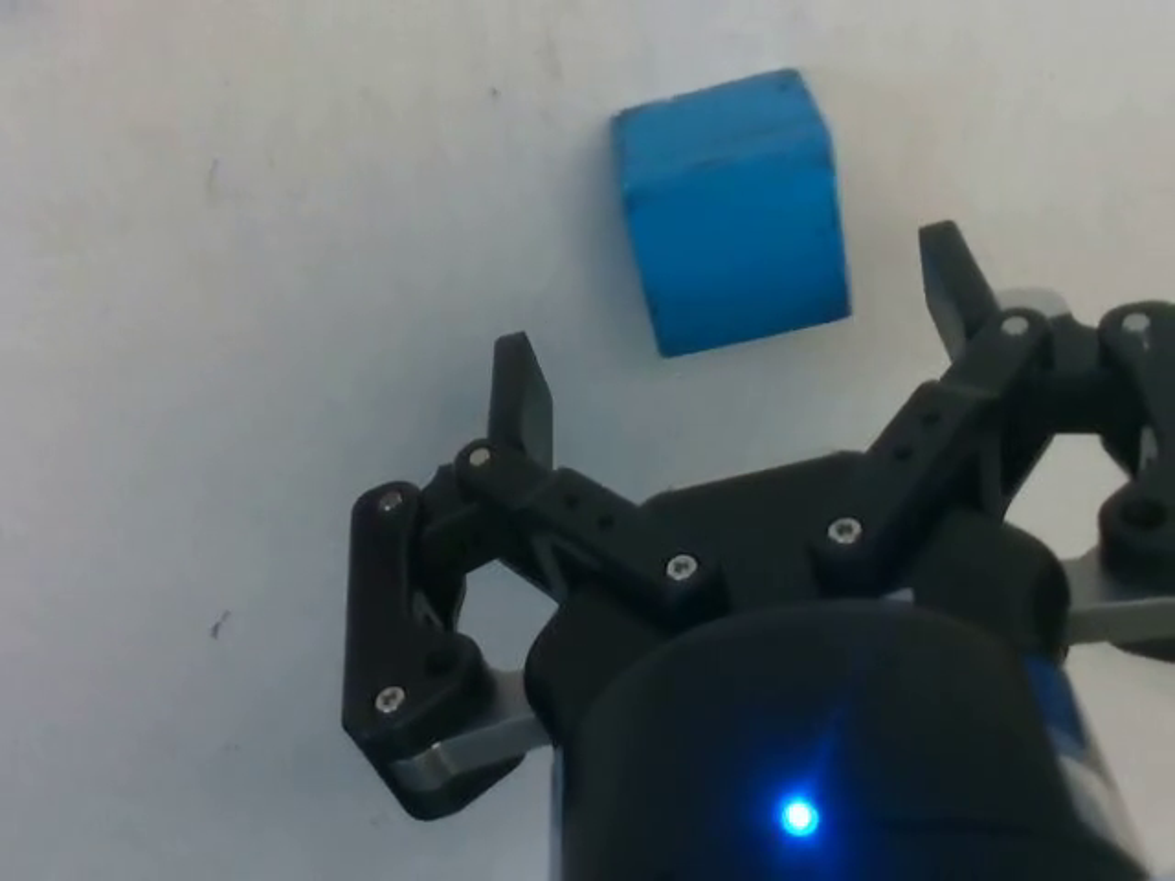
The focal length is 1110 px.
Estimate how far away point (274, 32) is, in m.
0.284
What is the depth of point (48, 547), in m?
0.384
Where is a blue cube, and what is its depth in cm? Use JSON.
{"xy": [733, 210], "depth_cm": 26.1}
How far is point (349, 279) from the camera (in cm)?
32.6
